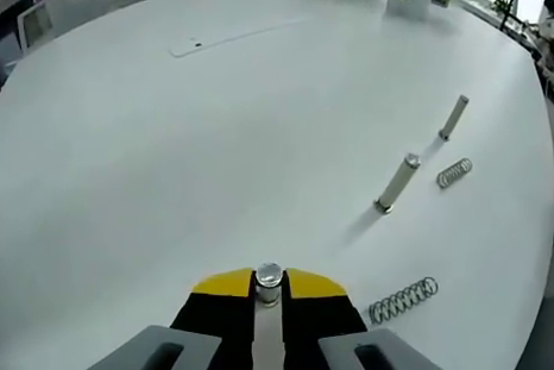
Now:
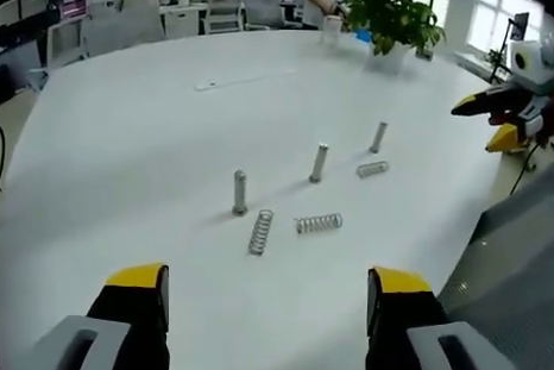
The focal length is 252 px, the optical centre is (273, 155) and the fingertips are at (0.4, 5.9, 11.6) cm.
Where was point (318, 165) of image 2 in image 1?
[394, 189]
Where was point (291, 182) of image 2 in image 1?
[353, 218]
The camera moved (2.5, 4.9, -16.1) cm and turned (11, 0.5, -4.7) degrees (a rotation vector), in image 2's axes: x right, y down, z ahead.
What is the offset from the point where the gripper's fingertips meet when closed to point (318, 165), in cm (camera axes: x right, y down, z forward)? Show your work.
Same point in image 1: (394, 189)
Lens distortion: significant, but it mostly cancels in the depth
Without the rotation = (394, 189) rotated by (-11, -0.5, 4.7) degrees = (392, 250)
Disparity in y = 250 − 165 = 85 px
Pixels from centre = 250 − 155 = 95 px
Depth = (focal length × move down − pixels from centre × move ahead) / disparity = (252 × 4.9 − 95 × (-16.1)) / 85 = (1234.8 − (-1529.5)) / 85 = 2764.3 / 85 = 32.5 cm
Right of the camera = (x − centre x) × depth / focal length = (318 − 273) × 32.5 / 252 = 5.8 cm
Down from the camera = (y − centre y) × depth / focal length = (165 − 155) × 32.5 / 252 = 1.3 cm
Offset = (right, down, depth) − fingertips = (5.8, 1.3, 32.5) − (0.4, 5.9, 11.6) = (5.4, -4.6, 20.9) cm
Between the fingers? no
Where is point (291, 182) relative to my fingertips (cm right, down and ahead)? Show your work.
Same point in image 1: (353, 218)
Lens distortion: small
Without the rotation = (353, 218) rotated by (-11, -0.5, 4.7) degrees = (348, 279)
Disparity in y = 279 − 182 = 97 px
Pixels from centre = 279 − 155 = 124 px
Depth = (focal length × move down − pixels from centre × move ahead) / disparity = (252 × 4.9 − 124 × (-16.1)) / 97 = (1234.8 − (-1996.4)) / 97 = 3231.2 / 97 = 33.3 cm
Right of the camera = (x − centre x) × depth / focal length = (291 − 273) × 33.3 / 252 = 2.4 cm
Down from the camera = (y − centre y) × depth / focal length = (182 − 155) × 33.3 / 252 = 3.6 cm
Offset = (right, down, depth) − fingertips = (2.4, 3.6, 33.3) − (0.4, 5.9, 11.6) = (2.0, -2.3, 21.7) cm
Between the fingers? no
